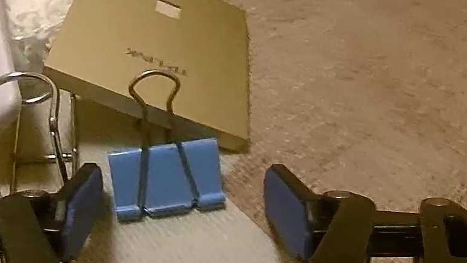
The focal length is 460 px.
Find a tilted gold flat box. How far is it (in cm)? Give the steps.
Position in the image: (160, 39)
Edge pixels: (67, 13), (250, 89)
Apparent size = √((250 - 67)² + (89 - 13)²) = 198 px
Physical size ≈ 8.7 cm
Depth = focal length × physical size / apparent size = 460 × 8.7 / 198 = 20.2 cm
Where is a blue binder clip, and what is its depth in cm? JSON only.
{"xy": [166, 179], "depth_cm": 16.1}
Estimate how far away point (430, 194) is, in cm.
16.6
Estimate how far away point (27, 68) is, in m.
0.200
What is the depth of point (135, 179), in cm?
16.0
